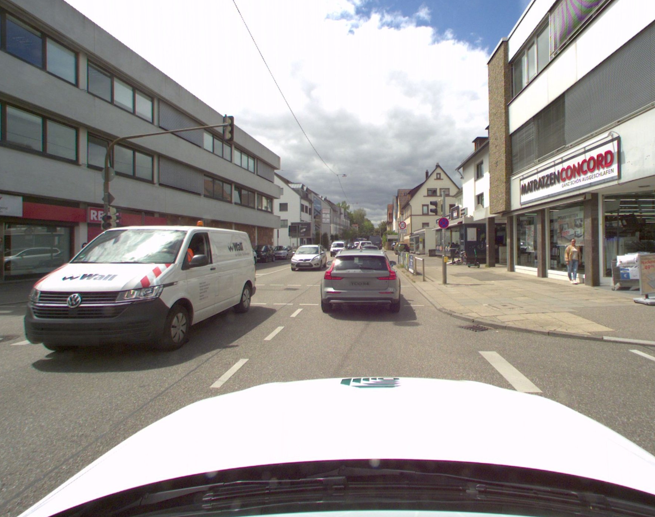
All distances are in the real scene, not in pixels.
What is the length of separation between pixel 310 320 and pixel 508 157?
13288 millimetres

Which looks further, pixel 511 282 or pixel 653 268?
pixel 511 282

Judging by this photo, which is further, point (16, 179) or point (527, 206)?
point (16, 179)

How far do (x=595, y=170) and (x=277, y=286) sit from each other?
10933 millimetres

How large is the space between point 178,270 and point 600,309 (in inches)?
317

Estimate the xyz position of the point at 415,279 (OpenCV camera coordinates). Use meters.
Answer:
(3.75, 0.88, 14.82)

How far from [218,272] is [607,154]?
10296 millimetres

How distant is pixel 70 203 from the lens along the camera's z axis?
712 inches

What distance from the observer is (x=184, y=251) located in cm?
671

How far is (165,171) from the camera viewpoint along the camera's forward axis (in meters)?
24.5

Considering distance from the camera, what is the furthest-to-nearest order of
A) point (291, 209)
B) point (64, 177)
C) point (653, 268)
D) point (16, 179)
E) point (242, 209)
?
point (291, 209) > point (242, 209) > point (64, 177) > point (16, 179) > point (653, 268)

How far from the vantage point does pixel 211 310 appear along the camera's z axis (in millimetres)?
6907

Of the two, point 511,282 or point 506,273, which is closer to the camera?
point 511,282

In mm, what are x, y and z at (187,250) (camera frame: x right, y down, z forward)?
(-2271, -139, 6202)

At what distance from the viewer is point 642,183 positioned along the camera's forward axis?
28.6 ft

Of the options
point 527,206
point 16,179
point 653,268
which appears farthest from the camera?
point 16,179

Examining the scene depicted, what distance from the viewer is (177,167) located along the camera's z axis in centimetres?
2539

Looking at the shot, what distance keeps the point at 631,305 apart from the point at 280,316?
7.58 metres

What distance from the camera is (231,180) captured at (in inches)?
1293

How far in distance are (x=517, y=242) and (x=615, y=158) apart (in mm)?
8501

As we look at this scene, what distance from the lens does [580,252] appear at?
11206mm

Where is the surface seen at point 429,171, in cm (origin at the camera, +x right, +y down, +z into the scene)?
(1835, -1538, 6205)

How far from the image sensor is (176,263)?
20.6 feet
